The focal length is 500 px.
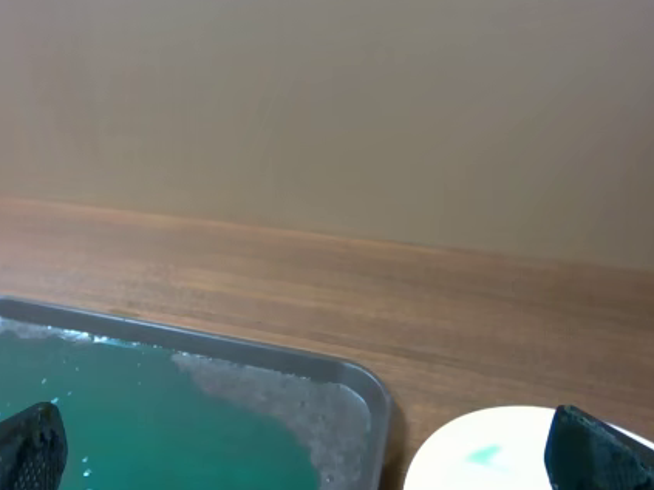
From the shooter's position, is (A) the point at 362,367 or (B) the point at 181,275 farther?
(B) the point at 181,275

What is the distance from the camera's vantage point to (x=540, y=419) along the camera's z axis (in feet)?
1.066

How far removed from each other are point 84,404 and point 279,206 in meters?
0.357

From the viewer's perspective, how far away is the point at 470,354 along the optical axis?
0.429m

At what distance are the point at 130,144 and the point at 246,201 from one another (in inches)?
6.88

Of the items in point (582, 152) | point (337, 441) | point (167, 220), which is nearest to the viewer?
point (337, 441)

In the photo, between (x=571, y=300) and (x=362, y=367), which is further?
(x=571, y=300)

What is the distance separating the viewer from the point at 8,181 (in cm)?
73.0

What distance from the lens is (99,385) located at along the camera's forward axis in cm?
36.9

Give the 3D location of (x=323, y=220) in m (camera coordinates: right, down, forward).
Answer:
(-0.004, -0.032, 0.642)

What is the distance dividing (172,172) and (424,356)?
419 millimetres

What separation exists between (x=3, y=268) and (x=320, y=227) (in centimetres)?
36.9

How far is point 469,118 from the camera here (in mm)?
555

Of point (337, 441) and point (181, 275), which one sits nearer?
point (337, 441)

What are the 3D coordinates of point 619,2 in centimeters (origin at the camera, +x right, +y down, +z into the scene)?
(27.8, -23.1, 48.4)

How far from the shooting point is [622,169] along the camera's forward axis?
0.545 metres

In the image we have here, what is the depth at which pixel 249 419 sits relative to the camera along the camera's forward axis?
1.134 ft

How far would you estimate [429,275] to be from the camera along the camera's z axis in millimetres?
555

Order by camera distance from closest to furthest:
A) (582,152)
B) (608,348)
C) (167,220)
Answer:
1. (608,348)
2. (582,152)
3. (167,220)

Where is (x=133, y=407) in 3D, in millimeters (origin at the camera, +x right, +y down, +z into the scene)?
(-138, 116, 351)

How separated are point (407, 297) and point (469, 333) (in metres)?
0.076

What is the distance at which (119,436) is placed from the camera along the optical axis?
326mm

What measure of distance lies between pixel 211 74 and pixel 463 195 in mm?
332
